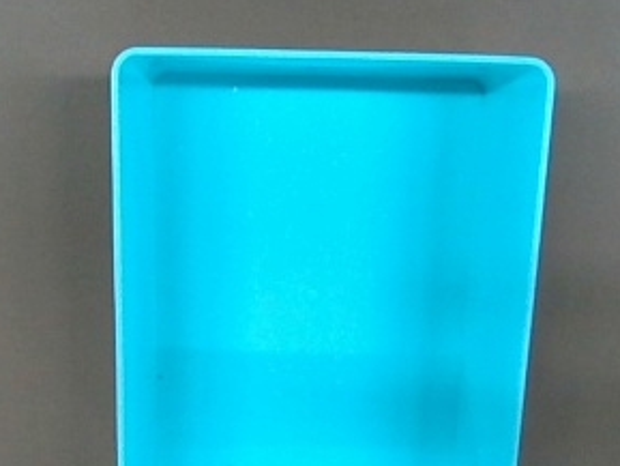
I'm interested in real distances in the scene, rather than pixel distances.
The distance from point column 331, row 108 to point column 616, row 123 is 0.19m.
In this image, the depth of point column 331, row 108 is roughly 0.54m.
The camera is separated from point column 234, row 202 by 0.55m.
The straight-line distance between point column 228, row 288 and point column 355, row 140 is 0.13m.
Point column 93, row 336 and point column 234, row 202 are 0.13m apart.
